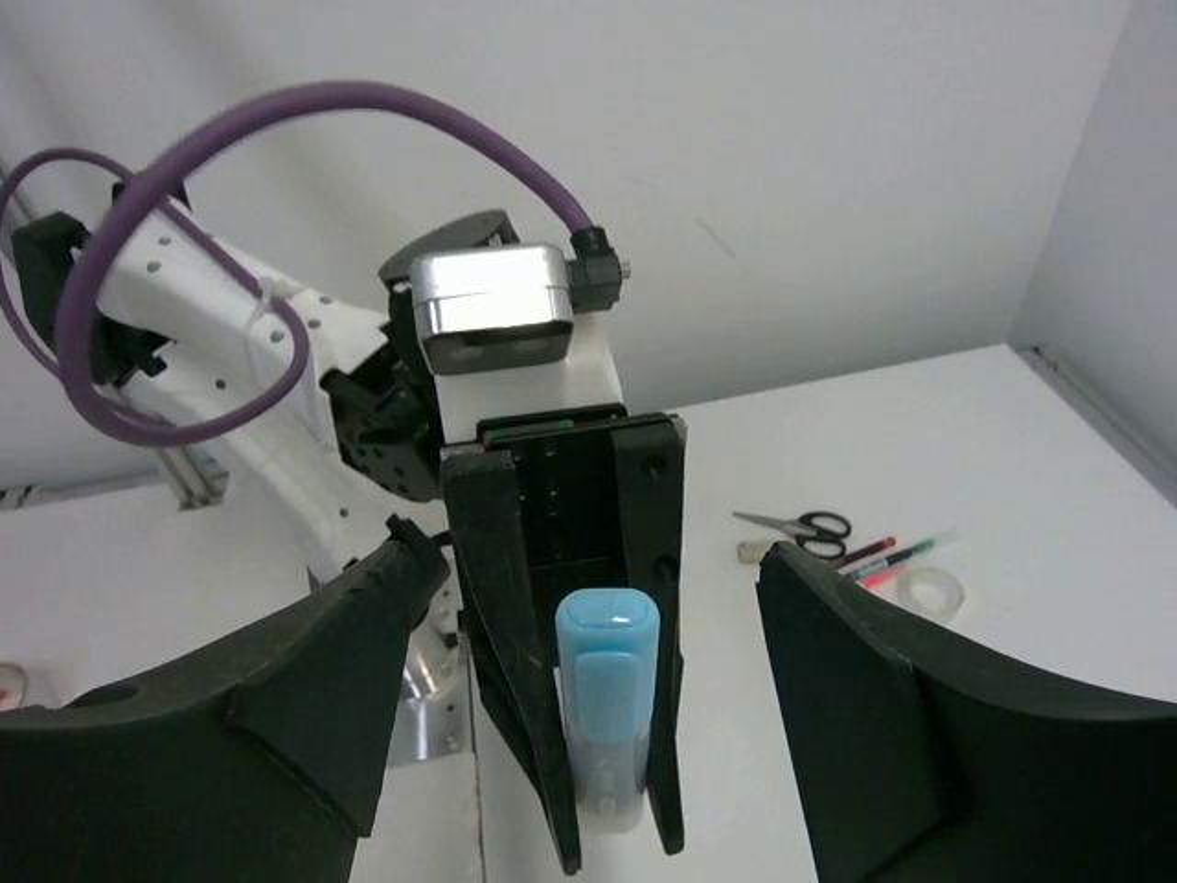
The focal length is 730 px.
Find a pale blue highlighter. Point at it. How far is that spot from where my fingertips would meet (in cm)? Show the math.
Where the fingertips would meet: pixel (587, 560), depth ≈ 14.9 cm
Pale blue highlighter: pixel (607, 626), depth ≈ 15.7 cm
Ahead = object depth - fingertip depth = 15.7 - 14.9 = 0.8 cm
Right of the fingertips ≈ 0.4 cm
Down from the fingertips ≈ 1.6 cm
Distance = sqrt(ahead^2 + right^2 + down^2) = sqrt(0.8^2 + 0.4^2 + 1.6^2) = 1.8 cm
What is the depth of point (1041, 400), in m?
0.816
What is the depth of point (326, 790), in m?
0.098
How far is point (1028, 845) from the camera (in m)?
0.061
